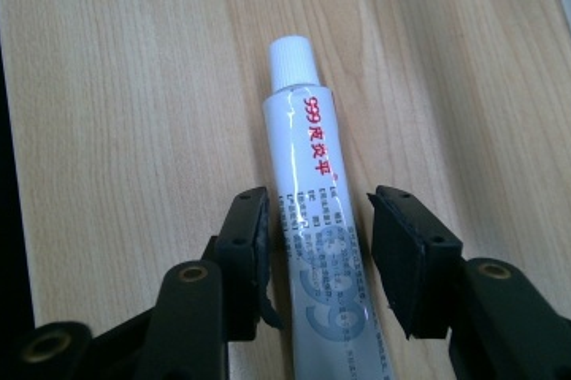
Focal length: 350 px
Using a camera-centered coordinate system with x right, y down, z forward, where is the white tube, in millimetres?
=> (12, 41, 92)
